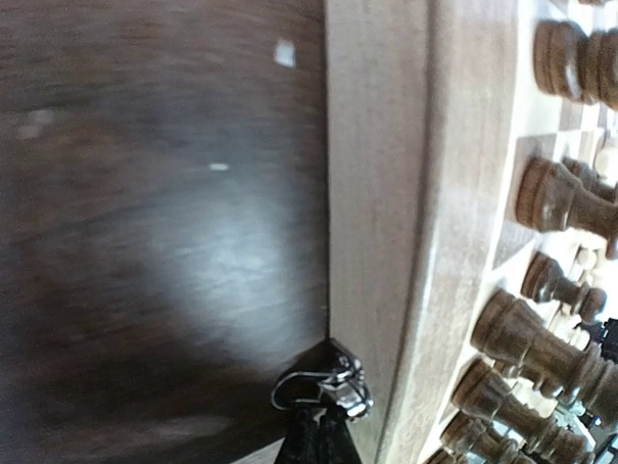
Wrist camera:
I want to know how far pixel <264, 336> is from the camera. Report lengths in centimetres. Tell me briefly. Pixel <264, 336> sits 7.0 cm from the camera.
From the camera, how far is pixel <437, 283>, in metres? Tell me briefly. Looking through the camera, pixel <437, 283> is about 0.064 m away.
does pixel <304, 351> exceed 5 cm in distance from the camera yes
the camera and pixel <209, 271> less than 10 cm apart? yes
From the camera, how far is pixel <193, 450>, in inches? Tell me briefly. In this image, the depth of pixel <193, 450> is roughly 2.8 in.
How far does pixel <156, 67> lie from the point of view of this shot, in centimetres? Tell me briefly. Pixel <156, 67> appears at a camera distance of 4.0 cm.
